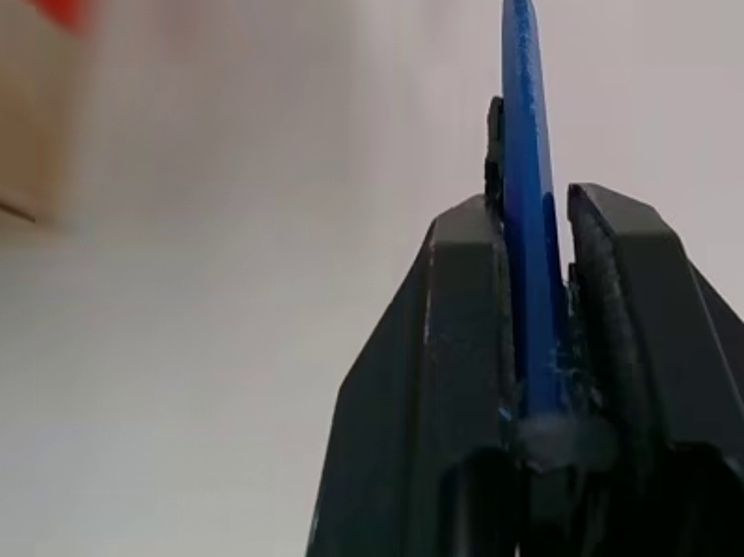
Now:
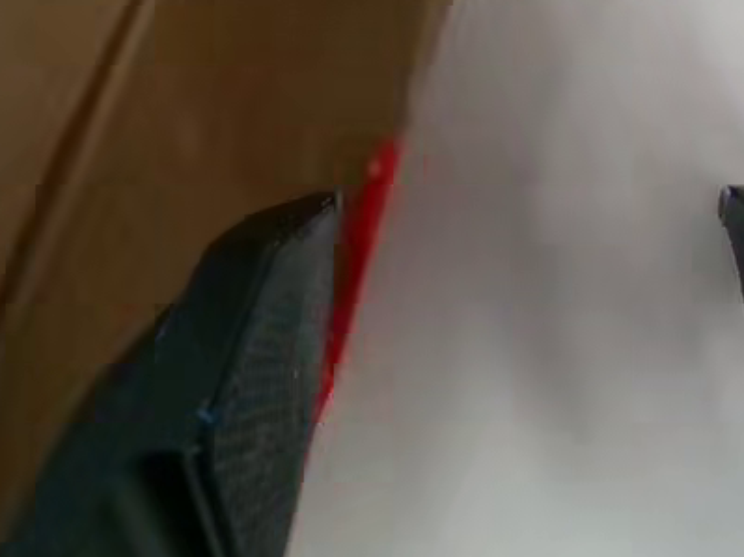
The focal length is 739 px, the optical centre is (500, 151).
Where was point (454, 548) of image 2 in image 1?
[29, 253]
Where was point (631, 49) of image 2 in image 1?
[131, 20]
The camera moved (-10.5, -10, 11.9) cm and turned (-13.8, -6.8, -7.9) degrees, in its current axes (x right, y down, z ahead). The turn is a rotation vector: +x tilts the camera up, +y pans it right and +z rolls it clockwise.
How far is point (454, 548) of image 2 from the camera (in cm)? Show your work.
Same point in image 1: (29, 253)
Lens distortion: small
Corrected for the turn = (29, 253) rotated by (13.8, 6.8, 7.9) degrees = (145, 17)
Shift in y = 17 - 548 = -531 px
Pixels from centre = 17 - 151 = -134 px
Depth = (focal length · move down - pixels from centre · move ahead) / shift = (739 · (-10) - (-134) · 11.9) / (-531) = (-7390 - (-1594.6)) / (-531) = -5795.4 / (-531) = 10.9 cm
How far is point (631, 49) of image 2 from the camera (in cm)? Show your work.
Same point in image 1: (131, 20)
Lens distortion: small
Corrected for the turn = (131, 20) rotated by (13.8, 6.8, 7.9) degrees = (244, -210)
Shift in x = 244 - 631 = -387 px
Pixels from centre = 244 - 500 = -256 px
Depth = (focal length · move right - pixels from centre · move ahead) / shift = (739 · (-10.5) - (-256) · 11.9) / (-387) = (-7759.5 - (-3046.4)) / (-387) = -4713.1 / (-387) = 12.2 cm
